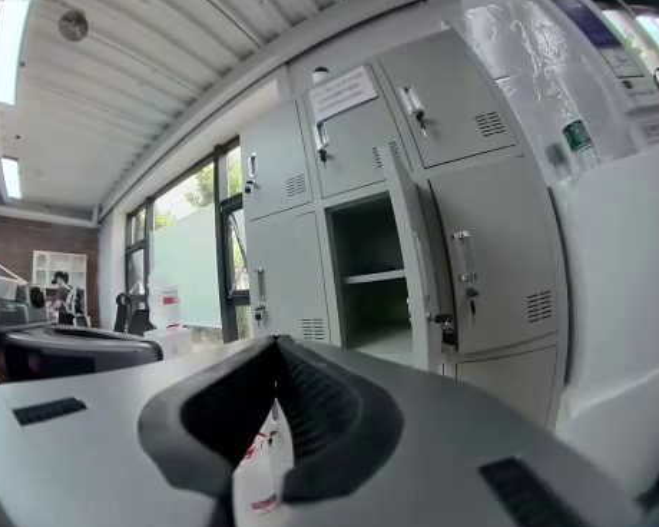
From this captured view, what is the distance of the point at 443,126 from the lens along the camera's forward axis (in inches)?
19.26

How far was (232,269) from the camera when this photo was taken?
1821 mm

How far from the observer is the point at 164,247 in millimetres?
2197

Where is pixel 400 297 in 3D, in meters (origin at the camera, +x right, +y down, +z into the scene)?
(0.293, 0.141, 0.913)

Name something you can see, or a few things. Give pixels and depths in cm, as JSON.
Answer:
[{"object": "door", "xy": [411, 254], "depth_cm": 31.5}]

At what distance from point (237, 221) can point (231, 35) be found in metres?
1.518

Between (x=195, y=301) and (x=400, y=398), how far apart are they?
237.1 cm

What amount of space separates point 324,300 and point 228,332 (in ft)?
4.966

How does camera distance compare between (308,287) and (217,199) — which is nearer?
(308,287)

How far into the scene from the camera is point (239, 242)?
1.791m

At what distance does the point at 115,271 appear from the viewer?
7.904ft

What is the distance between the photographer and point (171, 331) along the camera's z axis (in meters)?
1.333

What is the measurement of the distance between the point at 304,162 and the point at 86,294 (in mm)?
4550

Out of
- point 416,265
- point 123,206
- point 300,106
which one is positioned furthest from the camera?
point 123,206

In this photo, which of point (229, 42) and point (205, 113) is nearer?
point (229, 42)

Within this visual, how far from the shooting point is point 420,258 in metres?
0.323

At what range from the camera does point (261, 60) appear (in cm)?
110.3

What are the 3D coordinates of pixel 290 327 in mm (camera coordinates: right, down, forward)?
(-116, 199, 663)
